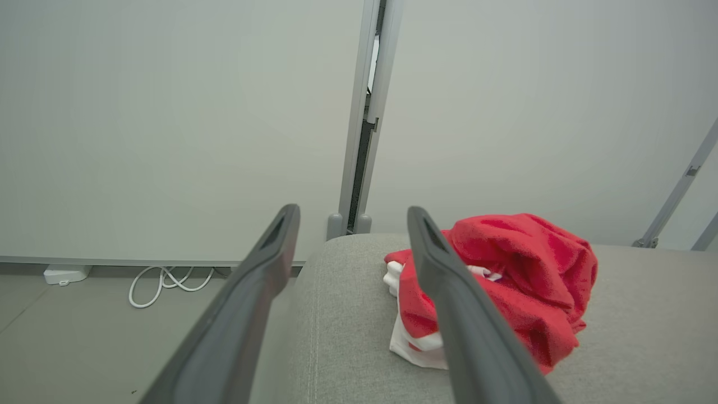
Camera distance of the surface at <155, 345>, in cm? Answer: 59.6 centimeters
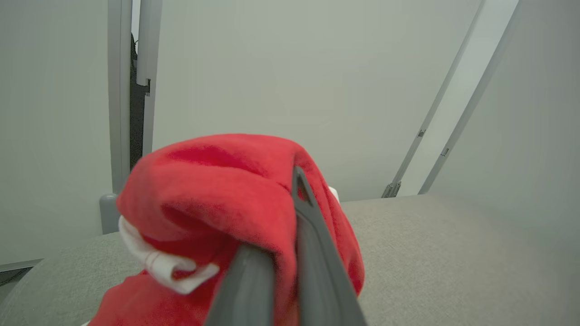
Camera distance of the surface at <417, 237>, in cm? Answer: 44.7 centimeters
